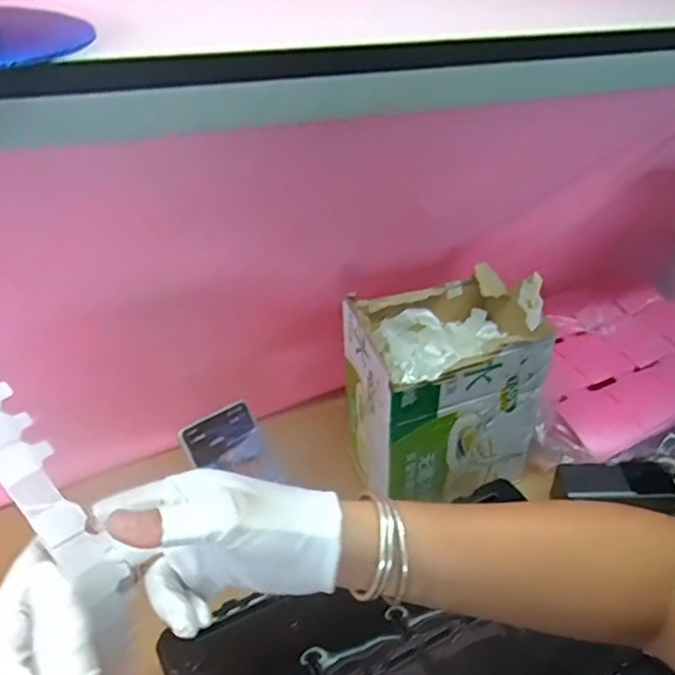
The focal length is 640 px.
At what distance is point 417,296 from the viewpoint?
71.0 cm

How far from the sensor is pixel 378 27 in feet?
2.336

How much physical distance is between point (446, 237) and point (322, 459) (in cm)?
42.7

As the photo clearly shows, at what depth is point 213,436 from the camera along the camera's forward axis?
65.5 centimetres

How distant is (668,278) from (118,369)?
2.735ft

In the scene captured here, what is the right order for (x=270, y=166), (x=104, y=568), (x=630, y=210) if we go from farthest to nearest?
(x=630, y=210) → (x=270, y=166) → (x=104, y=568)

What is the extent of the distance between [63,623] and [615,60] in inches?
23.19

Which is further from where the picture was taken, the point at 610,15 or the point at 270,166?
the point at 610,15

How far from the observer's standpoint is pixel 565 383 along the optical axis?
0.816 metres

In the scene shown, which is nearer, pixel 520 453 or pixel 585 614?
pixel 585 614

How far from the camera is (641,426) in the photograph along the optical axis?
2.476 ft

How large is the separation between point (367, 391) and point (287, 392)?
0.205 meters

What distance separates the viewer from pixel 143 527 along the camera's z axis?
1.074 ft

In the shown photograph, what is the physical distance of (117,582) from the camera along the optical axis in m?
0.355

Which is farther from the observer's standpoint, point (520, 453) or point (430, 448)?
point (520, 453)

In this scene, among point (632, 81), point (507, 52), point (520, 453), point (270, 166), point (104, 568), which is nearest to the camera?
point (104, 568)

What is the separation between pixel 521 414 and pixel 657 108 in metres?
0.609

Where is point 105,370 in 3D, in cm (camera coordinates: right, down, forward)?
(-26.4, 4.2, 77.5)

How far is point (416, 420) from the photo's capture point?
61.3cm

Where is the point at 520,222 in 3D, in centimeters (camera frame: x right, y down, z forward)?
(29.7, -18.2, 104.6)

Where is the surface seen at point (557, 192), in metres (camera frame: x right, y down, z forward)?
(0.342, -0.221, 1.006)

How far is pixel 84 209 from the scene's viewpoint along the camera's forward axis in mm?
729

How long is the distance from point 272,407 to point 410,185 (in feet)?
1.302
